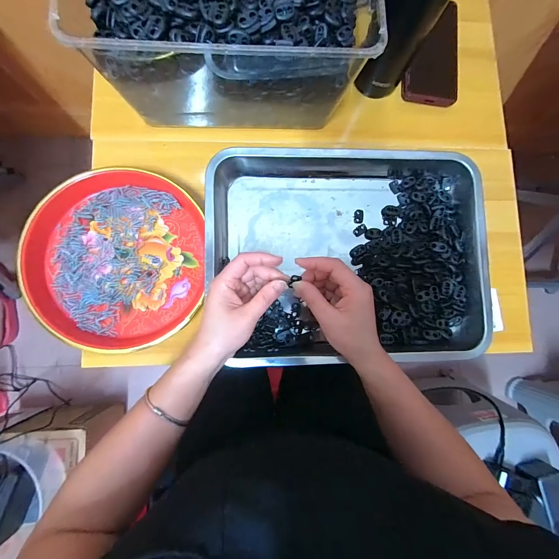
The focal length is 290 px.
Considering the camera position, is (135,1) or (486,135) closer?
(135,1)

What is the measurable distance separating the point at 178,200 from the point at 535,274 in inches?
56.24

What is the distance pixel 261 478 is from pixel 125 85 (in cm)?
57.9

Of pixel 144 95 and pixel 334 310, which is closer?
pixel 334 310

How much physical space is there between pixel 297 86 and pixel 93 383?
36.72 inches

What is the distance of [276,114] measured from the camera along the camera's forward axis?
38.2cm

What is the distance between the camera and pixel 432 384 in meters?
0.969

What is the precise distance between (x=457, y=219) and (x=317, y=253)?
200 mm

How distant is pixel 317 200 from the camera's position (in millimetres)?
400

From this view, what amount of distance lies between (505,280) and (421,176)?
8.98 inches

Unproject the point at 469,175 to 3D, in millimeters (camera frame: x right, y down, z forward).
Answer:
(255, -140, 384)

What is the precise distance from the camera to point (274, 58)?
0.286m

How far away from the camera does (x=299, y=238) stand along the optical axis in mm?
393

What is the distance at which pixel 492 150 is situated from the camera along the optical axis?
474 millimetres

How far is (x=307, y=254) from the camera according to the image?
0.391m

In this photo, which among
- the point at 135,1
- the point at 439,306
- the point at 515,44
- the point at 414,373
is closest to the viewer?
the point at 135,1

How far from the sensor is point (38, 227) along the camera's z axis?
1.147 feet

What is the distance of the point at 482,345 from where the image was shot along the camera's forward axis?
369 mm

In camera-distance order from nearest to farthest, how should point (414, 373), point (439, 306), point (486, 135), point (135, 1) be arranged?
point (135, 1)
point (439, 306)
point (486, 135)
point (414, 373)

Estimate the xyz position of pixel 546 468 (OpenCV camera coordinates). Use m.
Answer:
(0.571, 0.405, 0.612)

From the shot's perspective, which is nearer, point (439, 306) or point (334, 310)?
point (334, 310)

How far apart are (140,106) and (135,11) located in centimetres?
9.4

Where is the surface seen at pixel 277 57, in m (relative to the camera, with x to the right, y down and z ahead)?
(-0.002, -0.220, 0.284)
